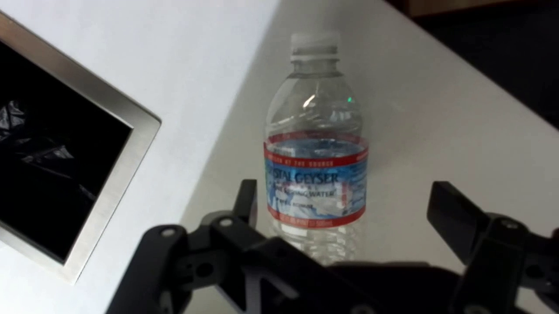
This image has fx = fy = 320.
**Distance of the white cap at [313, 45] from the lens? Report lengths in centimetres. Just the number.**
16.9

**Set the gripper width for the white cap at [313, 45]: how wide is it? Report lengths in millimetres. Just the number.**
14

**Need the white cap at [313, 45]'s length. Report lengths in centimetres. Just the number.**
2.5

